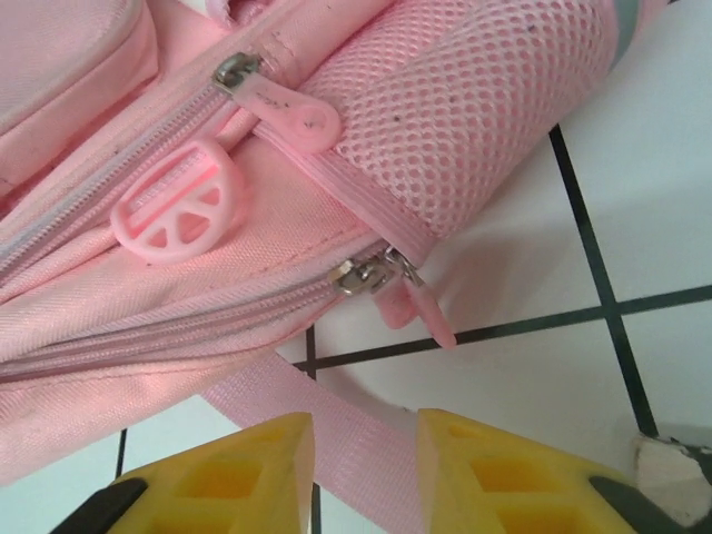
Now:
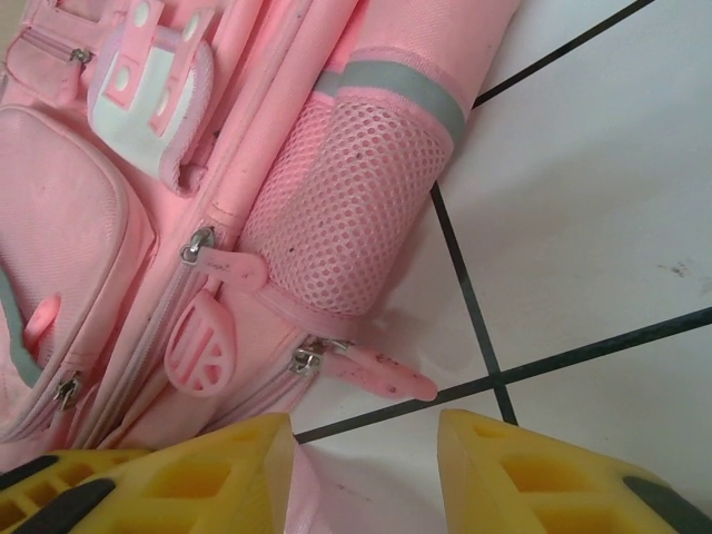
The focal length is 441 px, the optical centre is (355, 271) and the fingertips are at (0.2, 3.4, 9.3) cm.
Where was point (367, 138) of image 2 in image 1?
[548, 12]
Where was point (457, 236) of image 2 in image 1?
[579, 182]
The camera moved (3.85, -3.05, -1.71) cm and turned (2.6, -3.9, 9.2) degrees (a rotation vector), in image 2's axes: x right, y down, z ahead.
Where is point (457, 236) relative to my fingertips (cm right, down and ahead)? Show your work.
Match in image 1: (579, 182)
Lens distortion: small
Without the rotation = (579, 182) rotated by (-2.6, 3.9, -9.2) degrees = (599, 162)
Disparity in x = 599 - 457 = 142 px
Pixels from centre = 599 - 355 = 244 px
Depth = (focal length * move right - pixels from centre * move ahead) / disparity = (441 * 3.85 - 244 * (-1.71)) / 142 = (1697.85 - (-417.24)) / 142 = 2115.09 / 142 = 14.9 cm
Right of the camera = (x - centre x) * depth / focal length = (457 - 355) * 14.9 / 441 = 3.4 cm
Down from the camera = (y - centre y) * depth / focal length = (236 - 271) * 14.9 / 441 = -1.2 cm
From the fingertips = (right, down, depth) - fingertips = (3.4, -1.2, 14.9) - (0.2, 3.4, 9.3) = (3.2, -4.6, 5.6) cm
Between the fingers? no
